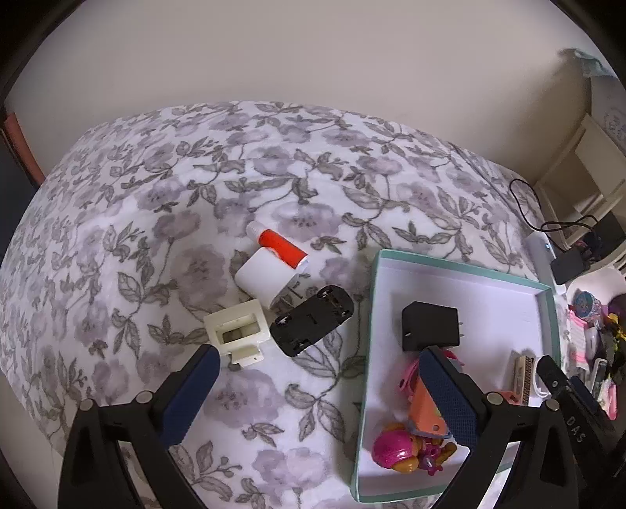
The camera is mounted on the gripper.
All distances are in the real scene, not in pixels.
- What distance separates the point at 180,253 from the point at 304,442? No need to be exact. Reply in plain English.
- Taking depth into account, the point at 180,253 and the point at 304,442 are 23 cm apart.
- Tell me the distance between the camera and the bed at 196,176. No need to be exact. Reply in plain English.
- The range from the camera to the bed at 196,176 is 28 cm.
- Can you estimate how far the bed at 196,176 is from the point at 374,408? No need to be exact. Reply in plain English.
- The direct distance between the point at 374,408 and the bed at 196,176 works out to 35 cm.
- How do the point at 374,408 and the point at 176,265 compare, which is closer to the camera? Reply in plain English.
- Of the point at 374,408 and the point at 176,265, the camera is closer to the point at 374,408.
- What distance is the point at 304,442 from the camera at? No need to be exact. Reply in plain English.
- From the look of it, the point at 304,442 is 17 cm from the camera.
